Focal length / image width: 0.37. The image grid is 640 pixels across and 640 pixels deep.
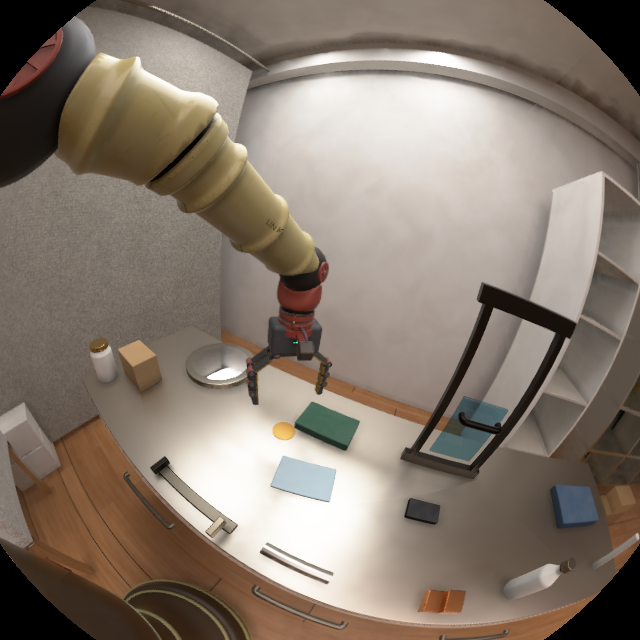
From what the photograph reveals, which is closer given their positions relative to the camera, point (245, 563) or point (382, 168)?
point (245, 563)

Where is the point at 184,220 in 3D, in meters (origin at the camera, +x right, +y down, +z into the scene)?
(-0.971, -0.713, 1.390)

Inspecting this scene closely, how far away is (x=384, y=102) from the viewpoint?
1.171 meters

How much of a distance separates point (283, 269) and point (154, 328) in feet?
5.326

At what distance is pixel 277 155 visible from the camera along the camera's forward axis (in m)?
1.659

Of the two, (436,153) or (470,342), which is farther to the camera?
(436,153)

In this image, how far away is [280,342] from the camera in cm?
40.0

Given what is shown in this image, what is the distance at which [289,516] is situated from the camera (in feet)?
1.140

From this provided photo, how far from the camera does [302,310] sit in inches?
14.95

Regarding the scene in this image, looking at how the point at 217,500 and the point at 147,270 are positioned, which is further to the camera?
the point at 147,270

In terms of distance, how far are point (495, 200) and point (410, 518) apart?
1.746 m

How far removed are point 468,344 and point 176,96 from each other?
0.506 m

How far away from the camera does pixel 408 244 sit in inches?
58.87

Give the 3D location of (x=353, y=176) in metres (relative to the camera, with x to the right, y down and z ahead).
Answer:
(0.245, -1.048, 1.489)

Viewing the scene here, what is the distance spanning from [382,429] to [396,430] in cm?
4.4

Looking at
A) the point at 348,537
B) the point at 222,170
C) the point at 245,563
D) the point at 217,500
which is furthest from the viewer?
the point at 217,500

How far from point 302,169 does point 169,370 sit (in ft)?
5.625

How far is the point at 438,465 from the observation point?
18.42 inches

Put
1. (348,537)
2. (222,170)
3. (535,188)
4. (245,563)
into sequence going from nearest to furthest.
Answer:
(222,170)
(245,563)
(348,537)
(535,188)

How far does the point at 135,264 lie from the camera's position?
1.152 metres

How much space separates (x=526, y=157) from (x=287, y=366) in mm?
2650

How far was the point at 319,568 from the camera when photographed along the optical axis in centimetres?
23.7

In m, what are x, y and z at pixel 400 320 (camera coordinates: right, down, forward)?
(0.601, 0.004, 1.689)
